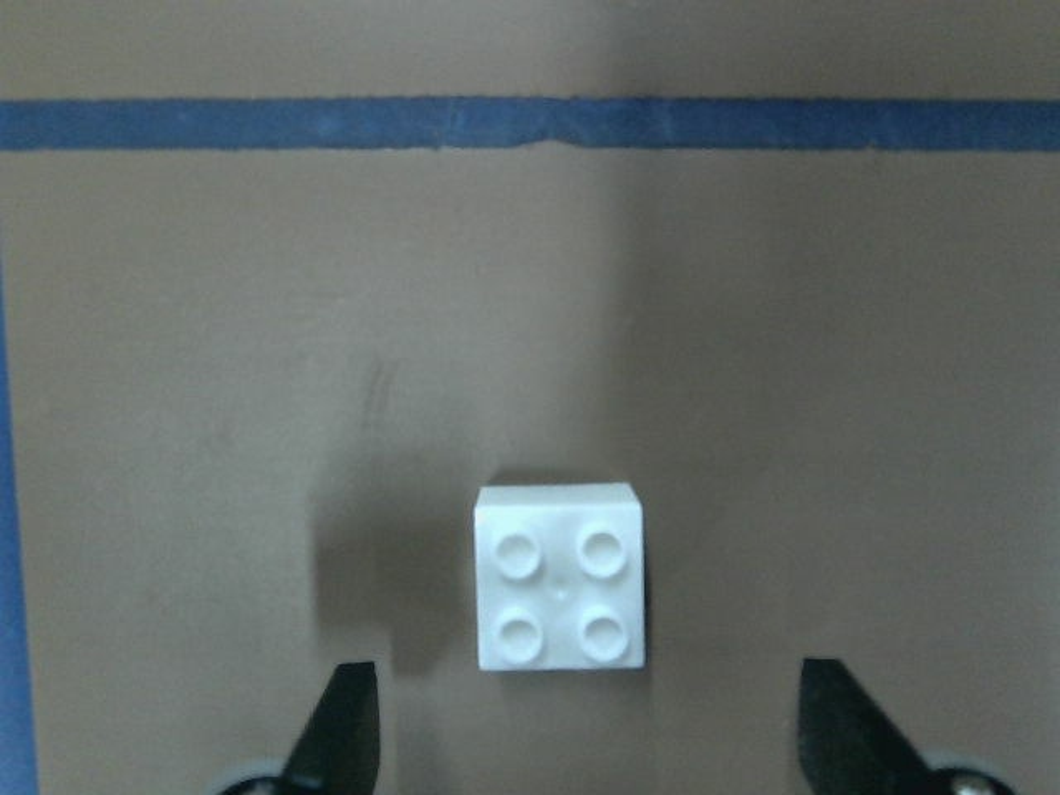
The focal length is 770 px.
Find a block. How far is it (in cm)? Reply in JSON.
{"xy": [557, 547], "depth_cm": 15.0}
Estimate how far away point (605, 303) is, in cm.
16.4
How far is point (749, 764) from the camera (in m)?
0.174
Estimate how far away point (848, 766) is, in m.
0.125
